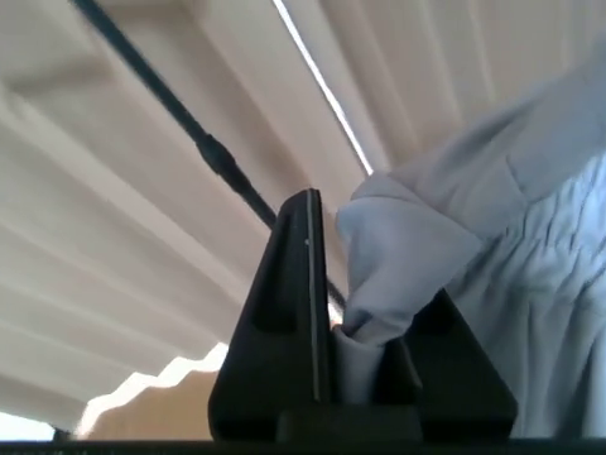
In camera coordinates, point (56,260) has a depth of 93.3 centimeters.
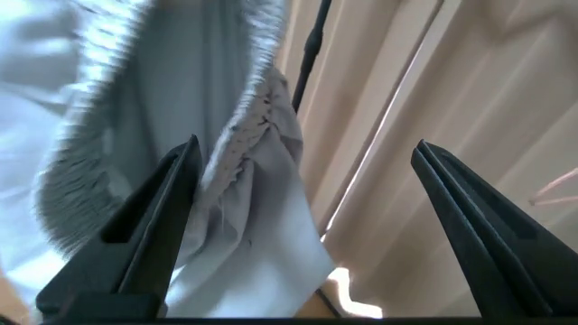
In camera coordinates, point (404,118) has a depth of 71.4 centimeters.
